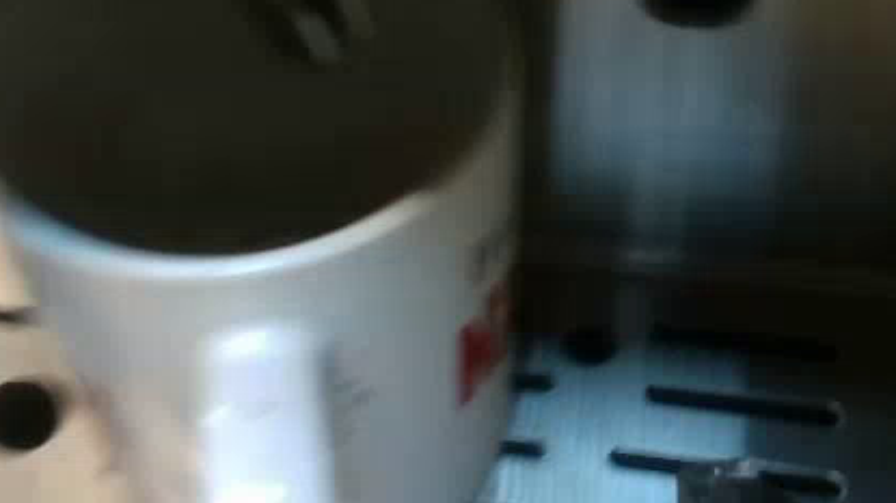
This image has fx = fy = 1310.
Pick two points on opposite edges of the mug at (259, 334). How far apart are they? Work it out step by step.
True size ≈ 6.7 cm
Endpoints: (90, 393), (511, 248)
Size in the image = √((511 − 90)² + (393 − 248)²) = 445 px
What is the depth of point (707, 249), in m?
0.269
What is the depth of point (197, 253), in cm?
16.8
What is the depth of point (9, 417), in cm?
26.7
